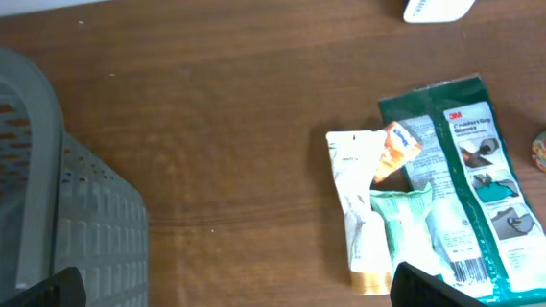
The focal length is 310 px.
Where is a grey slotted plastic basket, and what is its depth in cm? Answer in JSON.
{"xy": [39, 212], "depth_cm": 16.9}
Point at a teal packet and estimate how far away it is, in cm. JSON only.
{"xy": [483, 224], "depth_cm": 38.9}
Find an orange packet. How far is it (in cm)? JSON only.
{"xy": [402, 147], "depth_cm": 41.1}
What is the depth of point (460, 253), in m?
0.387
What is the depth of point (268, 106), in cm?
47.6
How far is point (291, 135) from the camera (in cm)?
46.1
